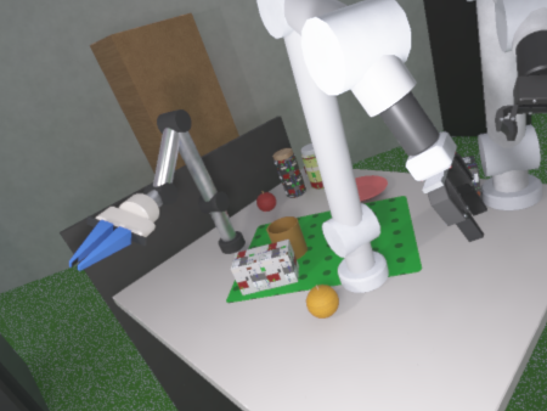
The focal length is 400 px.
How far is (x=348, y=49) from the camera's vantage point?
369 millimetres

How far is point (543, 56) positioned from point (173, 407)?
187.0 cm

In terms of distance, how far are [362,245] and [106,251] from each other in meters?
0.494

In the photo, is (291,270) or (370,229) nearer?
(370,229)

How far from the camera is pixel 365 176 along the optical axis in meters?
1.233

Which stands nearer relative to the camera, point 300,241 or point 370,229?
point 370,229

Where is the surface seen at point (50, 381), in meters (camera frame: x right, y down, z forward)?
(-1.183, 0.940, 2.292)

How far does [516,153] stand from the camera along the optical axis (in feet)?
2.649

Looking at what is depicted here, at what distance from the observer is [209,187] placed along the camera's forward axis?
1056 millimetres

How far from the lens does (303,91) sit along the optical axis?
0.635 meters

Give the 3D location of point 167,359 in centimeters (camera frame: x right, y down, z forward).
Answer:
(-34.3, 50.2, 135.8)

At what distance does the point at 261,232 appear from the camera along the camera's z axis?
3.855 feet

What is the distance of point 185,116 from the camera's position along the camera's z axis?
38.73 inches

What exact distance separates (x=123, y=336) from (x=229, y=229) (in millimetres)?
1656

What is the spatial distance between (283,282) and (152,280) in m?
0.428

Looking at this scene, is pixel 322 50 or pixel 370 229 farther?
pixel 370 229

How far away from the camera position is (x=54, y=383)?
2.262 metres

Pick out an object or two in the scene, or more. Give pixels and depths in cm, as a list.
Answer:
- mug [289, 235]: 96.1 cm
- box [265, 268]: 89.6 cm
- jar [289, 173]: 126.8 cm
